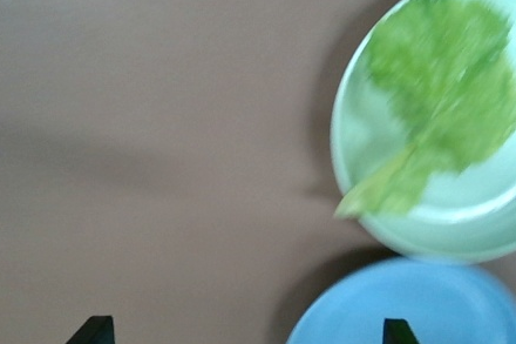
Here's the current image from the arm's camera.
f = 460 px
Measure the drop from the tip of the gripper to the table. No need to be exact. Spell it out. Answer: eighteen centimetres
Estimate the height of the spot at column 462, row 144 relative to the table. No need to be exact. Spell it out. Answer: two centimetres
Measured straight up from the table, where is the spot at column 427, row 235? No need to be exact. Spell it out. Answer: two centimetres
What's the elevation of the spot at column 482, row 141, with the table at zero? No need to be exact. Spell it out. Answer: two centimetres
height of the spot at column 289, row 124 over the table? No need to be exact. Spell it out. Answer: zero centimetres
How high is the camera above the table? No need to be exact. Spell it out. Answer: thirty-two centimetres
